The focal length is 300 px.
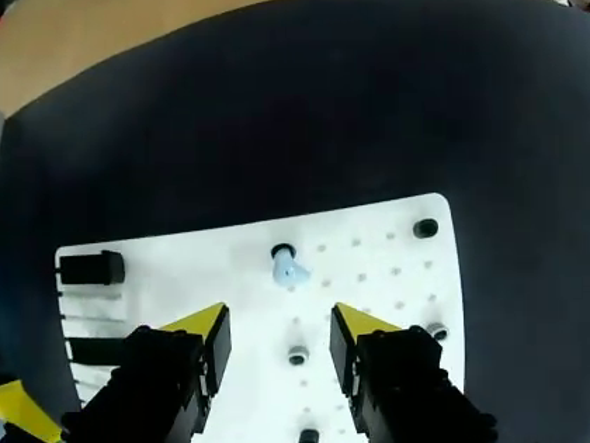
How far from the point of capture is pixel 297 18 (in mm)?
197

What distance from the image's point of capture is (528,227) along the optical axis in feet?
0.515

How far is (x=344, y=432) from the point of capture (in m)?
0.153

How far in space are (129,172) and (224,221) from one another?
0.291 feet

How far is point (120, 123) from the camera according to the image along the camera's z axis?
0.676 ft

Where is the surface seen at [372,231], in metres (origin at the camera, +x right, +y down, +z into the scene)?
(0.044, 0.006, 0.166)

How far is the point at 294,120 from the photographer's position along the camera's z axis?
18.6 centimetres

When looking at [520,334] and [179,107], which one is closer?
[520,334]

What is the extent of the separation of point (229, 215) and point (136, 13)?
171.3cm

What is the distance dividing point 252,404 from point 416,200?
0.161 metres

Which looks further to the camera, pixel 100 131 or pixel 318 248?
pixel 100 131

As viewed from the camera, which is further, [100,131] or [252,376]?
[100,131]

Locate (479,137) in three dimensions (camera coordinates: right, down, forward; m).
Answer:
(0.126, -0.055, 0.168)

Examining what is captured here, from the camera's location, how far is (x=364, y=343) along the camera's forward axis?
0.085 metres

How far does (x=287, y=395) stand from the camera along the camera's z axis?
160 mm

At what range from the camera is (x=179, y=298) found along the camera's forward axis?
175 millimetres

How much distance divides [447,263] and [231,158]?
0.492 ft

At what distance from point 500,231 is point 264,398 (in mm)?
183

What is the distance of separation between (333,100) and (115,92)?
0.627 feet

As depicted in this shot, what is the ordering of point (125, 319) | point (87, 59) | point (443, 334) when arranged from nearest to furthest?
point (443, 334) < point (125, 319) < point (87, 59)

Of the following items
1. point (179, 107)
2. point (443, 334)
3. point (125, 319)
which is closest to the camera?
point (443, 334)

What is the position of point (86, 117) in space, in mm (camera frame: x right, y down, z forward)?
(-194, -93, 214)

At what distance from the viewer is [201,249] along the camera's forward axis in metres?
0.178
